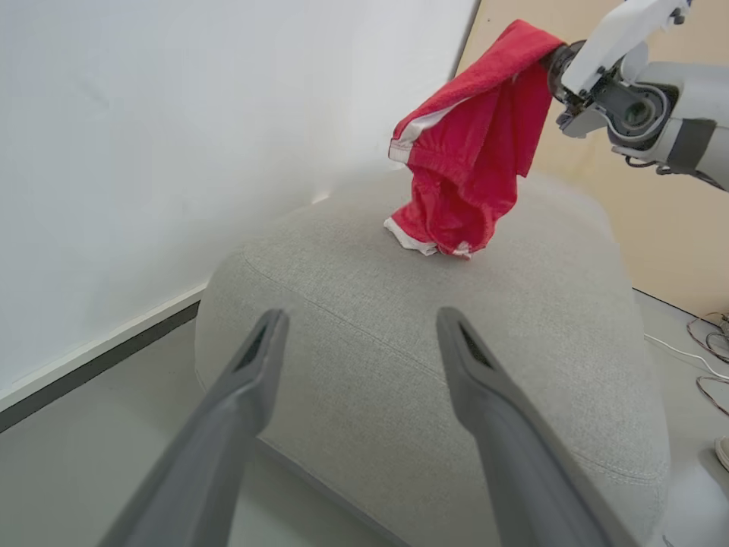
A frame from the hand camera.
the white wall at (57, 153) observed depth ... 41.3 centimetres
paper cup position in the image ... not in the image
